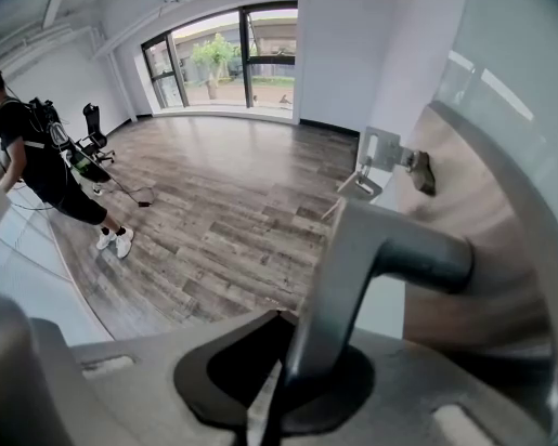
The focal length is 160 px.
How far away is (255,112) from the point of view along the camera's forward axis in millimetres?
2634

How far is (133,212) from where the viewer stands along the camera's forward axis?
1432 millimetres

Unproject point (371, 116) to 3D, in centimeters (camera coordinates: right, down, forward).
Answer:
(104.7, -123.9, 156.0)

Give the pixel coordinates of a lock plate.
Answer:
[381, 152]

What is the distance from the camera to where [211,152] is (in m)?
2.01

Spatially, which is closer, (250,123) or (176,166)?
(176,166)

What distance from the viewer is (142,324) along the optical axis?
2.766 feet

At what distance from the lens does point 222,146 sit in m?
2.08

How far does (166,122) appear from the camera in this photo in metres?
2.85

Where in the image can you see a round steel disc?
(506, 254)

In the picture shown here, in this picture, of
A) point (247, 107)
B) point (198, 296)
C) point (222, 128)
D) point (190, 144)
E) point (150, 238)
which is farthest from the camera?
point (247, 107)

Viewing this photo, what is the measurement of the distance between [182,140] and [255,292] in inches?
102.13

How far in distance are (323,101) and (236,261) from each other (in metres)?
2.44

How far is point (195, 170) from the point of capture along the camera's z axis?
1789 millimetres

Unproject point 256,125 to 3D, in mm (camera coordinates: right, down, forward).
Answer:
(-378, -1621, 2492)

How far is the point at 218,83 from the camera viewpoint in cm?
258.0

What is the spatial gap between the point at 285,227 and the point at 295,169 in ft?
2.57

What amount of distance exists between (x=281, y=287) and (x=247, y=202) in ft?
2.64

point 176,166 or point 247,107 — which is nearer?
point 176,166
